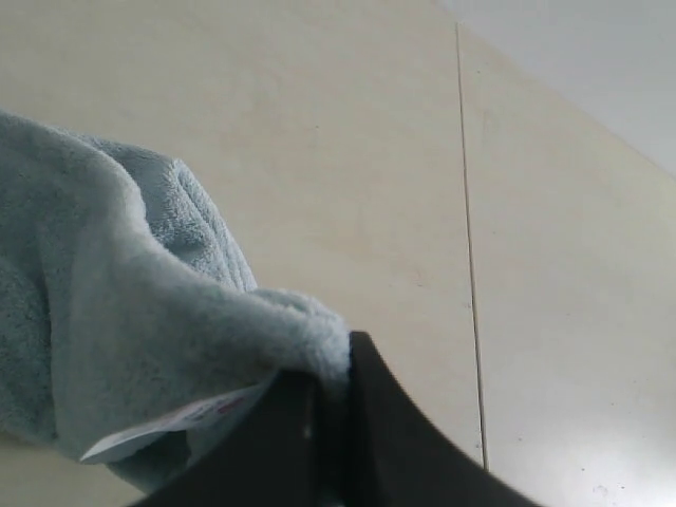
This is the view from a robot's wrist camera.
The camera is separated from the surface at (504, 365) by 48 cm.
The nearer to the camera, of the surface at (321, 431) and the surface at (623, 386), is the surface at (321, 431).
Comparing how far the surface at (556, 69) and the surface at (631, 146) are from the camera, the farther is the surface at (631, 146).
